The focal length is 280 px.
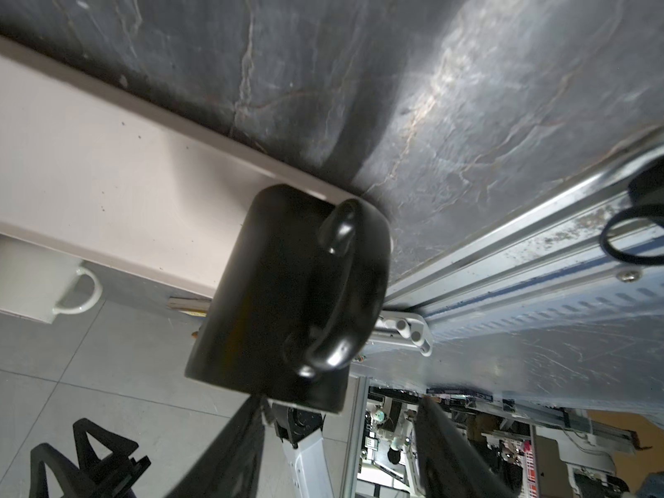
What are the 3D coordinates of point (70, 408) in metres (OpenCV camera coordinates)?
(-0.580, 0.333, 0.643)

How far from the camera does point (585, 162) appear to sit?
10.7cm

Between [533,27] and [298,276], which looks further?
[298,276]

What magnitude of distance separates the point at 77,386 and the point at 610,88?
0.944 meters

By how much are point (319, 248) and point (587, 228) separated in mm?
136

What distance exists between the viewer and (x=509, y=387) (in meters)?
0.520

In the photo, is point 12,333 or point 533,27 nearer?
point 533,27

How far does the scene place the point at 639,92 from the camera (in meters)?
0.084

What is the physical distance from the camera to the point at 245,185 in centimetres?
16.6

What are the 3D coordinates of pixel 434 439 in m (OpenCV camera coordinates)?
(0.028, 0.048, 0.074)

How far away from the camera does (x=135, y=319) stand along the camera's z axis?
0.736 m

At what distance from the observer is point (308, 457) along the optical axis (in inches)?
18.13

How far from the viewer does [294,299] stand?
129 mm

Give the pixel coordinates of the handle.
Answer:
(368,286)

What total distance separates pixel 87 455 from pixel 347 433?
62.5 centimetres

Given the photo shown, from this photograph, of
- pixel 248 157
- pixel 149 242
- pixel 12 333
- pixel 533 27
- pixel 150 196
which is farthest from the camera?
pixel 12 333

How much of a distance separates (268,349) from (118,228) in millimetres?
230

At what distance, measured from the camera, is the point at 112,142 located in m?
0.160
